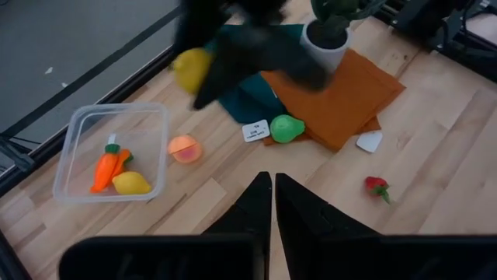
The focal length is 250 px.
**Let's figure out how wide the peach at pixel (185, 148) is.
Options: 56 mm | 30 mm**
56 mm

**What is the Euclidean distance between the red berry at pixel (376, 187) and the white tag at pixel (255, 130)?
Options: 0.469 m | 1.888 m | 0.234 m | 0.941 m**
0.234 m

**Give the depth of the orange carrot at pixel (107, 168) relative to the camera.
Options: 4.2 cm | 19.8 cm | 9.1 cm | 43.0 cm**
43.0 cm

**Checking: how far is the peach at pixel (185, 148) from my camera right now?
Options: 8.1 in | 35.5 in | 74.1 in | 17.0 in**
17.0 in

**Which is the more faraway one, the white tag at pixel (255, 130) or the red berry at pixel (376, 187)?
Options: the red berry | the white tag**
the white tag

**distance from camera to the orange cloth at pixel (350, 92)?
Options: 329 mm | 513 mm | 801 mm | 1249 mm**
513 mm

